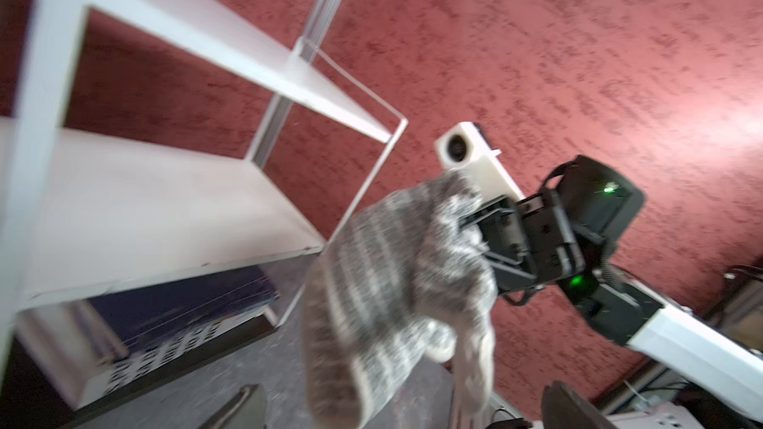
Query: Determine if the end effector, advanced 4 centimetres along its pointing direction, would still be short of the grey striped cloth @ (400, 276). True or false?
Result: true
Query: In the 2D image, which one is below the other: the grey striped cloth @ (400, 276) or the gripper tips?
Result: the gripper tips
